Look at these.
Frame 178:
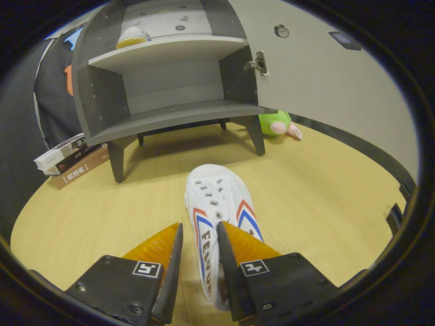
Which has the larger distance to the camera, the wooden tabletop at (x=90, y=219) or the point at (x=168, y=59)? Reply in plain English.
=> From the camera's viewpoint, the farther of the wooden tabletop at (x=90, y=219) and the point at (x=168, y=59) is the point at (x=168, y=59).
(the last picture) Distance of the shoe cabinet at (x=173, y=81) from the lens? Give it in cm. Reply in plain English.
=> The shoe cabinet at (x=173, y=81) has a depth from the camera of 39.7 cm.
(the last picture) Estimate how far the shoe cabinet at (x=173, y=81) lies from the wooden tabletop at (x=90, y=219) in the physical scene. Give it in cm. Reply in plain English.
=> The segment joining the wooden tabletop at (x=90, y=219) and the shoe cabinet at (x=173, y=81) has a length of 47.9 cm.
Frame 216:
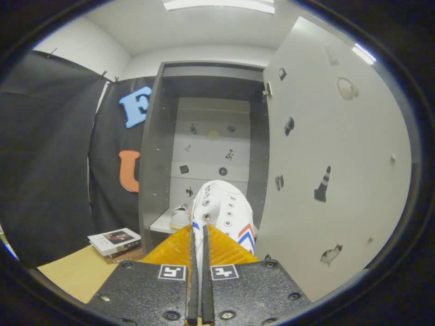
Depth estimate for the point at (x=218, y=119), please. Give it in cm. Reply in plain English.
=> From the lens, the point at (x=218, y=119) is about 69.7 cm away.
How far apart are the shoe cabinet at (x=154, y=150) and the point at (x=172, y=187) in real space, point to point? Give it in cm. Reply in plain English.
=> The point at (x=172, y=187) lies at a distance from the shoe cabinet at (x=154, y=150) of about 27.6 cm.
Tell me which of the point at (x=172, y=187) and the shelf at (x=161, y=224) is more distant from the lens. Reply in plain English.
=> When the point at (x=172, y=187) and the shelf at (x=161, y=224) are compared by camera distance, the farther is the point at (x=172, y=187).
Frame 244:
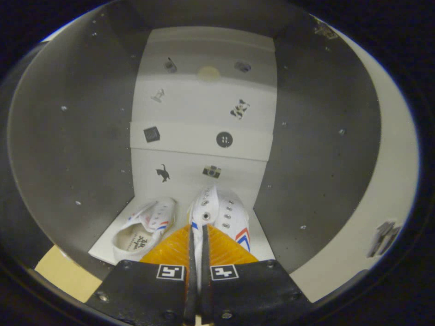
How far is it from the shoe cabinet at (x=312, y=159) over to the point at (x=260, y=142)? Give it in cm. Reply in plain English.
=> The straight-line distance between the shoe cabinet at (x=312, y=159) and the point at (x=260, y=142) is 17.3 cm.
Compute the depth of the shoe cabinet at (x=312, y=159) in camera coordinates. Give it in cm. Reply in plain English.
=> In this image, the depth of the shoe cabinet at (x=312, y=159) is roughly 19.4 cm.
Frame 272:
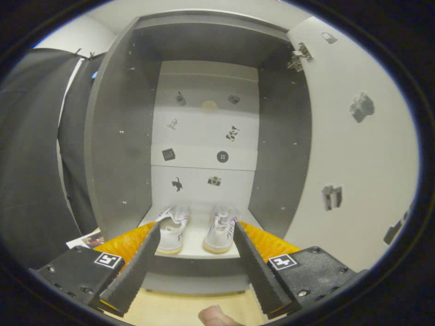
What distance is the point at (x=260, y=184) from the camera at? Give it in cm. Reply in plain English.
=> The picture puts the point at (x=260, y=184) at a depth of 44.7 cm.
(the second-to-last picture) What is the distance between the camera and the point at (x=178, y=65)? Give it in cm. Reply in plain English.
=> From where the picture was taken, the point at (x=178, y=65) is about 28.8 cm away.
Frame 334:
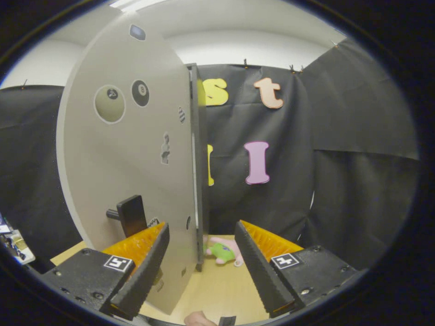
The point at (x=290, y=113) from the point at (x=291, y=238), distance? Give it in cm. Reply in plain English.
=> Between the point at (x=290, y=113) and the point at (x=291, y=238), the distance is 107.8 cm.
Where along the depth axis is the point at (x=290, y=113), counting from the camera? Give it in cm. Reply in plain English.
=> In this image, the depth of the point at (x=290, y=113) is roughly 89.8 cm.
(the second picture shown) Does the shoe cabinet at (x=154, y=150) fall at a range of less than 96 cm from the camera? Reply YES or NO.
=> YES
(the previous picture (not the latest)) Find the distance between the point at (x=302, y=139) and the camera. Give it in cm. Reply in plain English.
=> The point at (x=302, y=139) lies at roughly 25.4 cm from the camera.
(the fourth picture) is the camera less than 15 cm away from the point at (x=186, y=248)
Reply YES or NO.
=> NO
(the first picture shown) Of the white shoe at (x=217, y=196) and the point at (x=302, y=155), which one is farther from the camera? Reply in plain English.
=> Of the point at (x=302, y=155) and the white shoe at (x=217, y=196), the one sitting further away is the point at (x=302, y=155).
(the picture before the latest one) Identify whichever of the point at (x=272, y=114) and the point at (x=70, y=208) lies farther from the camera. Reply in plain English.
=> Of the two, the point at (x=272, y=114) and the point at (x=70, y=208), the farther is the point at (x=70, y=208).
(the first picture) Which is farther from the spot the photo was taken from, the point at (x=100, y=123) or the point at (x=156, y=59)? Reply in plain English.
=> Of the point at (x=100, y=123) and the point at (x=156, y=59), the more distant from the viewpoint is the point at (x=156, y=59).
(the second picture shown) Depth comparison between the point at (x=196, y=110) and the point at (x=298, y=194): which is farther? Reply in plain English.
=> From the camera's viewpoint, the farther of the point at (x=196, y=110) and the point at (x=298, y=194) is the point at (x=196, y=110).
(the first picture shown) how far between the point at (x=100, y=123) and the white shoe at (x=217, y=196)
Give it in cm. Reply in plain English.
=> distance from the point at (x=100, y=123) to the white shoe at (x=217, y=196) is roughly 28.7 cm
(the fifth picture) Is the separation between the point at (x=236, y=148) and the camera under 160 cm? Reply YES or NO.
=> YES
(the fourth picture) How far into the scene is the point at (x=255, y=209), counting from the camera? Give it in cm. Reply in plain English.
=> The picture puts the point at (x=255, y=209) at a depth of 45.5 cm.
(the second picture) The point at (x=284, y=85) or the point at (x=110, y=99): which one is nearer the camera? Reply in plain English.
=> Of the two, the point at (x=284, y=85) and the point at (x=110, y=99), the one nearest the camera is the point at (x=284, y=85).
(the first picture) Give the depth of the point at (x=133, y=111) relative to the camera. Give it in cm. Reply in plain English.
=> The camera is separated from the point at (x=133, y=111) by 40.8 cm.
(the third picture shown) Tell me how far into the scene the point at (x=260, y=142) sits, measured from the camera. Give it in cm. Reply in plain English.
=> The range from the camera to the point at (x=260, y=142) is 35.5 cm.
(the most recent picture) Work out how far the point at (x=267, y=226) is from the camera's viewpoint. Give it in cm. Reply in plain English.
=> The estimated depth of the point at (x=267, y=226) from the camera is 100.5 cm.
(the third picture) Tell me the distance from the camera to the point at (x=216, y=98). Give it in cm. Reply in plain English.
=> The depth at the point at (x=216, y=98) is 32.1 cm.
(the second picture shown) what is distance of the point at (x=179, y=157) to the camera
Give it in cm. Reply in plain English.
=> The depth at the point at (x=179, y=157) is 66.6 cm.
